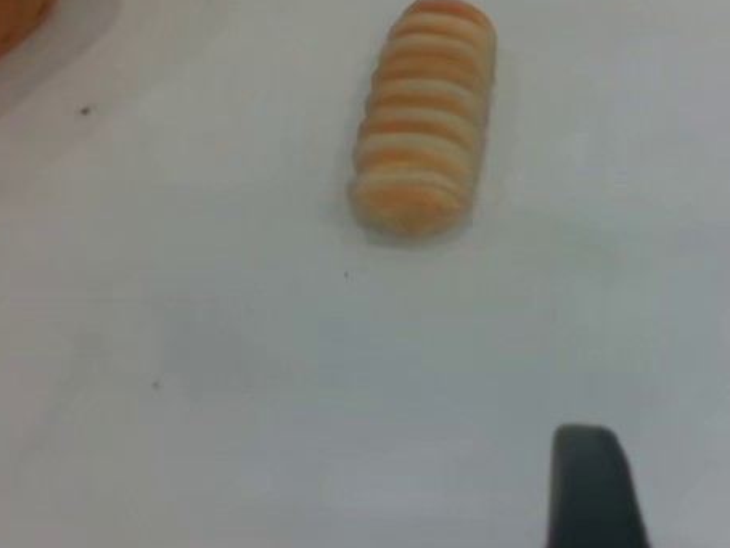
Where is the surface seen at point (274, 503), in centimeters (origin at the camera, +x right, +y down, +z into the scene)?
(-4.0, 10.1, 43.6)

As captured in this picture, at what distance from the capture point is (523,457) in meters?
0.441

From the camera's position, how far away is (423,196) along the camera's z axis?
1.551 feet

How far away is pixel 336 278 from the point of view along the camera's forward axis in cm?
49.2

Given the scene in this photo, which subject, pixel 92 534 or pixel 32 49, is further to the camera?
pixel 32 49

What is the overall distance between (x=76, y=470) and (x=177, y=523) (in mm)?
53

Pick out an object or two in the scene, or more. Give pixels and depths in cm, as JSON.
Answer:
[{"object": "bread", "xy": [425, 116], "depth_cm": 49.0}]

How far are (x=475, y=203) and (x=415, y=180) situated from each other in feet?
0.165

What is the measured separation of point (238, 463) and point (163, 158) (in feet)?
0.592

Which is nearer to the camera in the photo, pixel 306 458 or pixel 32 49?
pixel 306 458

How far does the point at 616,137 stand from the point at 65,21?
1.077ft

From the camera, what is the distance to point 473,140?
1.630 ft

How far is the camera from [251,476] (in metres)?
0.442

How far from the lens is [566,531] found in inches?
3.92

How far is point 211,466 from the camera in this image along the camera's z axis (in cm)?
44.6

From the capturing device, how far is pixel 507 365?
0.464 m

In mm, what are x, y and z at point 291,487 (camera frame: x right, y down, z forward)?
(-32, 95, 439)
